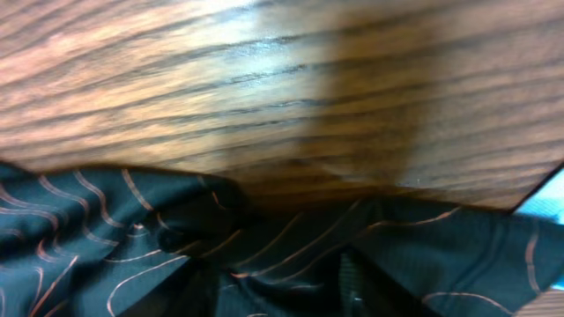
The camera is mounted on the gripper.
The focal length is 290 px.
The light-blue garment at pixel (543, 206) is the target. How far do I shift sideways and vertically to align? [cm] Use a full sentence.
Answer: In the wrist camera view, aligning the jaws with the light-blue garment at pixel (543, 206) takes a move of 7.9 centimeters right and 2.3 centimeters up.
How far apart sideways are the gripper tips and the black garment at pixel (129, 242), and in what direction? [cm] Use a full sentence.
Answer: Centering the tool tip on the black garment at pixel (129, 242) calls for a sideways translation of 5.6 centimeters left.
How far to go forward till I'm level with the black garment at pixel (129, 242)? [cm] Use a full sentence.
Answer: In the gripper's forward direction, the gap from the tips to the black garment at pixel (129, 242) measures 1.2 centimeters.
